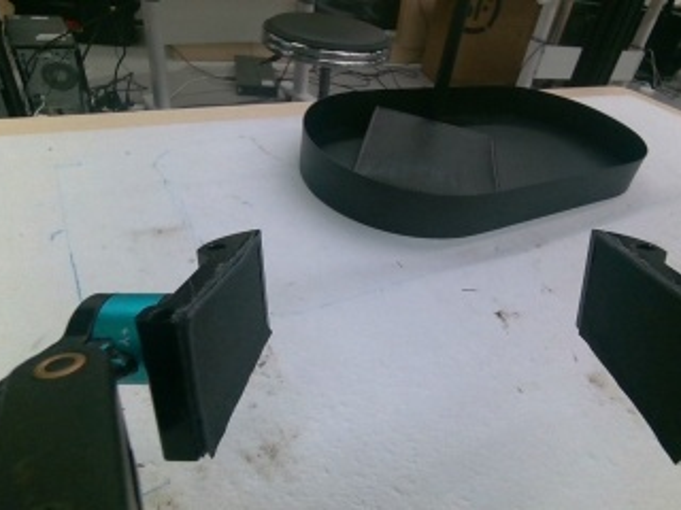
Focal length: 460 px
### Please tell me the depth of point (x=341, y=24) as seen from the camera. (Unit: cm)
118.0 cm.

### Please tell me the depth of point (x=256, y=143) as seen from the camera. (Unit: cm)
33.8 cm.

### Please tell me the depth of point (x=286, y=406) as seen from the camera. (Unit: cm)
17.4 cm.

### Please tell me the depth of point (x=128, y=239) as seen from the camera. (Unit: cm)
24.0 cm.

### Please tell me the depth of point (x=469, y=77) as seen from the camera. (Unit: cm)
242.5 cm.

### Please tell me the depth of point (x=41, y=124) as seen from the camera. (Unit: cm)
32.3 cm.

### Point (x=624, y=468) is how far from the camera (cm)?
I'd say 16.4 cm.

